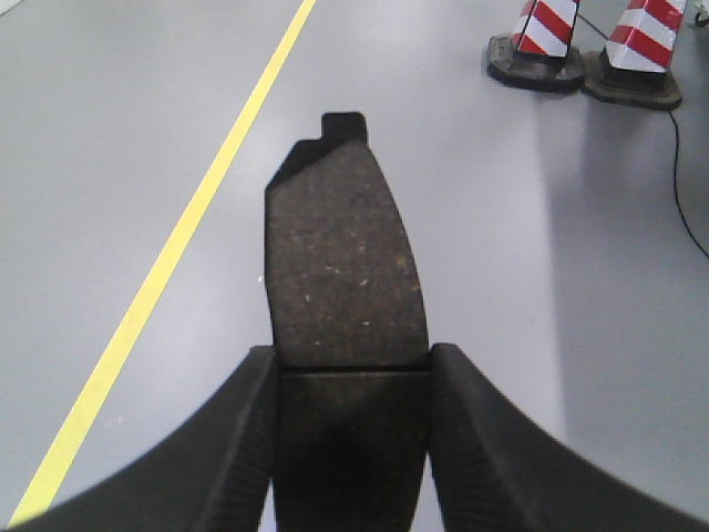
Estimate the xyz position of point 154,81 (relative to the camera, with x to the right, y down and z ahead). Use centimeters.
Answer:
(-73.5, -61.3, 202.6)

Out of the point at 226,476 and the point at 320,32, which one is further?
the point at 320,32

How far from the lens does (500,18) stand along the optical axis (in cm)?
257.5

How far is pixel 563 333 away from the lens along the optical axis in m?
1.36

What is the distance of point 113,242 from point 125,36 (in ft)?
3.90

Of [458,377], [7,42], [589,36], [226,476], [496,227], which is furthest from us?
[589,36]

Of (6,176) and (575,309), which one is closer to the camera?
(575,309)

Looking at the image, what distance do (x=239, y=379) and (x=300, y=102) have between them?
196.9cm

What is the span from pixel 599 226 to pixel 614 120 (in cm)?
61.7

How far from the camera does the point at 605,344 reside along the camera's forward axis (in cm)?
134.6

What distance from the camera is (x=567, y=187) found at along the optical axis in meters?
1.75

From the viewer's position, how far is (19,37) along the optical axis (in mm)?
2193

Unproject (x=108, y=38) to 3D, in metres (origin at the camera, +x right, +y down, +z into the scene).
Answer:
(-0.994, -0.848, 2.227)

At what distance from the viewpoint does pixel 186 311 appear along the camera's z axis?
133.0 centimetres

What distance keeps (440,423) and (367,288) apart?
0.03 m

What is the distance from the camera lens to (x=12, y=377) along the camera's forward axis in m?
1.19

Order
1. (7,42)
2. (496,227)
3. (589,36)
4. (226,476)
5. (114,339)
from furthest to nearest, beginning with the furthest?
1. (589,36)
2. (7,42)
3. (496,227)
4. (114,339)
5. (226,476)

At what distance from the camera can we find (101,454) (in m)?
1.09

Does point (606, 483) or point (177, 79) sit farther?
point (177, 79)

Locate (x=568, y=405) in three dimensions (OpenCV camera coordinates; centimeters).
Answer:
(47.9, 35.2, 123.0)

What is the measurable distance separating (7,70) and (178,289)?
130.2cm

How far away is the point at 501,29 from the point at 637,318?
5.250 ft

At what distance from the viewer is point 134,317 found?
4.299 ft
